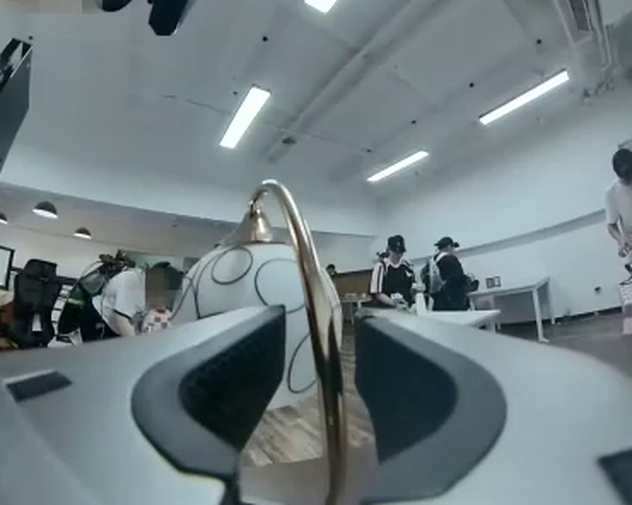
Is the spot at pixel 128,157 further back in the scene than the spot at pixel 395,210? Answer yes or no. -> no
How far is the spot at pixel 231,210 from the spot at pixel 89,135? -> 2.56 m
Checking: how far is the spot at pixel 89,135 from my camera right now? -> 2.85 m
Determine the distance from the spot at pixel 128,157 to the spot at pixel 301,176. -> 3.04 m
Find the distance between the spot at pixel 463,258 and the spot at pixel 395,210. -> 1.82 m
